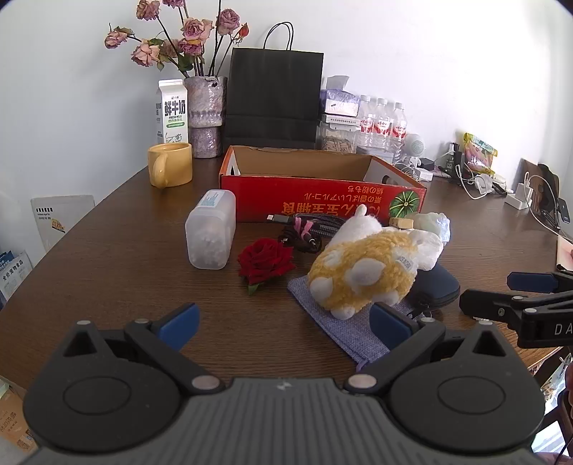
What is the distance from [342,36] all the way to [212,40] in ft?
1.33

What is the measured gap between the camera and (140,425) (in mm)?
39

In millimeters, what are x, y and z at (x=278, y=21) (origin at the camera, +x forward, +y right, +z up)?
(623, -20, 669)

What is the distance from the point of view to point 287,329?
0.731 feet

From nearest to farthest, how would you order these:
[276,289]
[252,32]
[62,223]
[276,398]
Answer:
[276,398], [276,289], [252,32], [62,223]

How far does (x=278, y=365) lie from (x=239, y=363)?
31 millimetres

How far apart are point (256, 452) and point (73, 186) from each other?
1178 mm

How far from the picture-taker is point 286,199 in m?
0.37

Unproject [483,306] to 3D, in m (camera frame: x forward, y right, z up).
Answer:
(0.214, 0.204, -0.069)

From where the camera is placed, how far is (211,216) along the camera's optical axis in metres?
0.26

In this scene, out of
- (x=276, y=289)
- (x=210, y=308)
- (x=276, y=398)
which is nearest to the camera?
(x=276, y=398)

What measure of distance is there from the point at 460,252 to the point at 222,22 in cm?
70.9

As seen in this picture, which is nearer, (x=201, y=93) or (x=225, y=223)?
(x=225, y=223)

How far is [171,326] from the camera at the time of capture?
0.10m

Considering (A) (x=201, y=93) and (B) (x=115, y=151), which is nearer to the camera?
(A) (x=201, y=93)

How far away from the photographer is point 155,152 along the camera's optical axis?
46.4 cm

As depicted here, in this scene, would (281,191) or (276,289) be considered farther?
(281,191)

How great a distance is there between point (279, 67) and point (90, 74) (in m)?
0.68

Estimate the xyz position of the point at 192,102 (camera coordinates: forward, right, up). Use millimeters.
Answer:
(632, -254, 373)

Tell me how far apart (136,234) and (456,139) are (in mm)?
1085

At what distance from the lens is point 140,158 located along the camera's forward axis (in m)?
0.81

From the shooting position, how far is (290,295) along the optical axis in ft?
0.85

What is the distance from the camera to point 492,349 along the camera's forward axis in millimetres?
66
